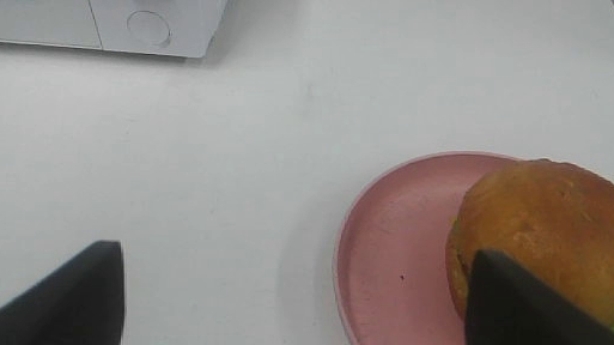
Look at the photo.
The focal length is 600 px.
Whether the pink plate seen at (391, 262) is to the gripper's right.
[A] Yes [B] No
[A]
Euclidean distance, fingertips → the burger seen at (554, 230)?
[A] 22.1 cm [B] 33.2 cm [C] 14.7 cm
[A]
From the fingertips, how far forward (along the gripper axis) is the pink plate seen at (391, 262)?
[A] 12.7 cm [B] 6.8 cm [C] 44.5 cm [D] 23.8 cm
[D]
